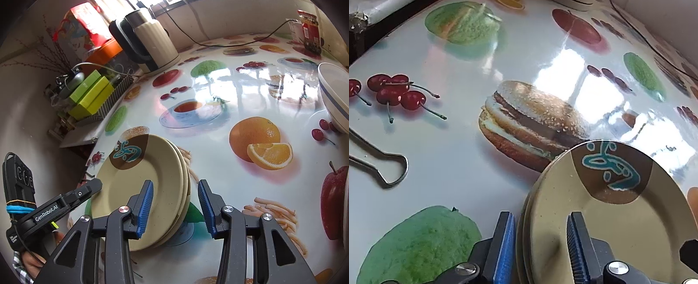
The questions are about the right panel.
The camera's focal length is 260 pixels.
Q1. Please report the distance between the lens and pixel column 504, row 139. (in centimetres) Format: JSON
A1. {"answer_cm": 18.2}

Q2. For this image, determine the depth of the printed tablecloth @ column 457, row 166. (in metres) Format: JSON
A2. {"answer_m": 0.156}

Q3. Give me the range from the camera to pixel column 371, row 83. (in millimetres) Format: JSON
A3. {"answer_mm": 162}

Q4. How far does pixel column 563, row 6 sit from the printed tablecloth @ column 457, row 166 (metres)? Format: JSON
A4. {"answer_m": 0.340}

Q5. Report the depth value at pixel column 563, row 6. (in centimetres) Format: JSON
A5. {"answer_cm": 37.5}

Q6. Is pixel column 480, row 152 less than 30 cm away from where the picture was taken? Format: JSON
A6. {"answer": true}

